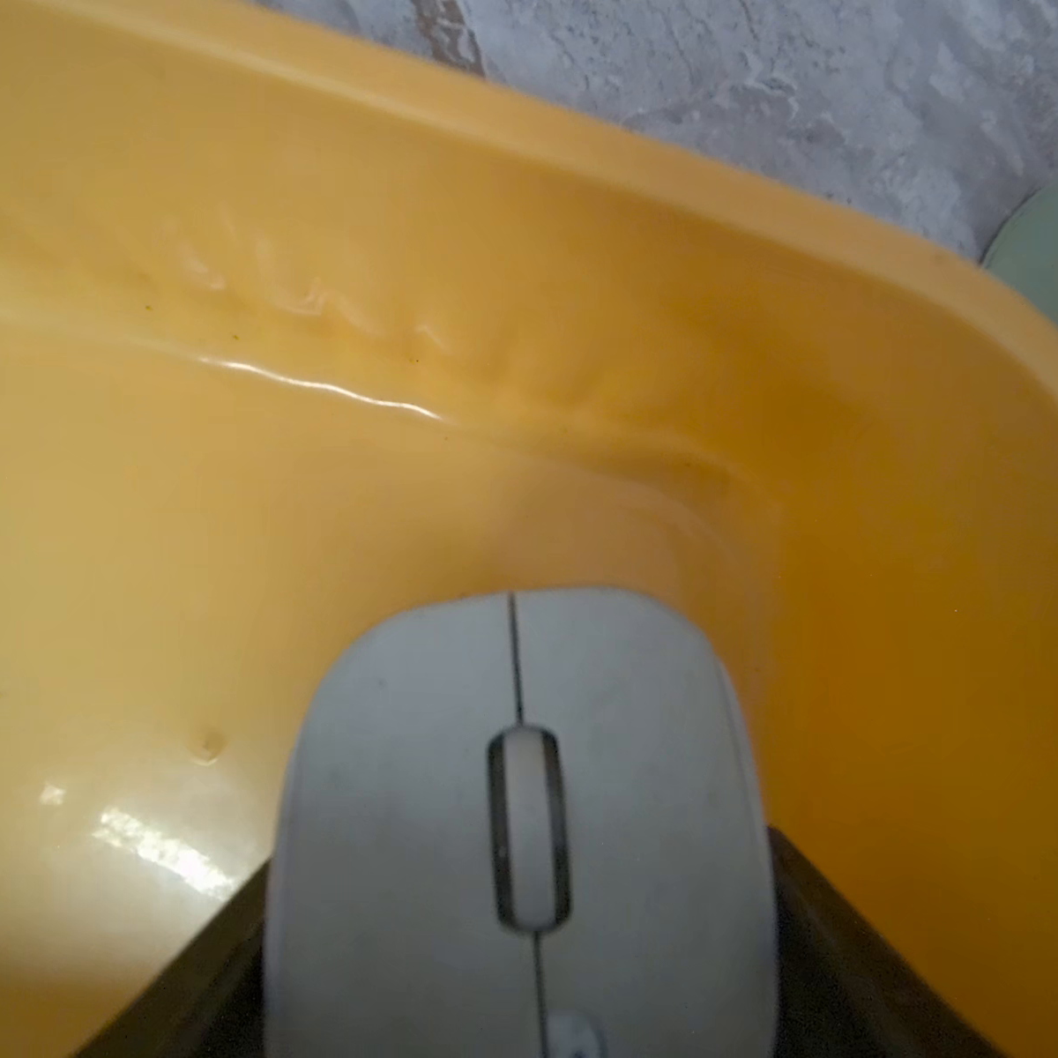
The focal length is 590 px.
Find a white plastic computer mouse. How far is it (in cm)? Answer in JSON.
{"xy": [495, 736], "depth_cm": 7.1}
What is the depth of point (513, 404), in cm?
11.2
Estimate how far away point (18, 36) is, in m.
0.063
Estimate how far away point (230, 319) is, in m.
0.106
